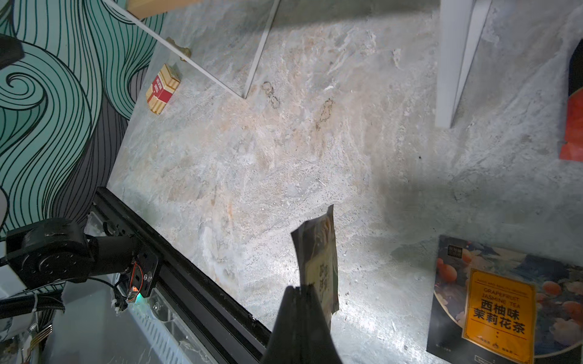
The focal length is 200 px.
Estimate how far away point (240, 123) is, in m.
0.327
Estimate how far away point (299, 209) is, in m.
0.246
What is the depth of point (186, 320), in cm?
30.4
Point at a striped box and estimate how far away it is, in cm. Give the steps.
Location: (162, 87)
Opposite edges: (149, 108), (173, 71)
Apparent span = √((173 − 149)² + (108 − 71)²) = 44 px
Actual span ≈ 9.5 cm
Distance = focal length × actual span ÷ apparent span = 200 × 9.5 ÷ 44 = 43.2 cm
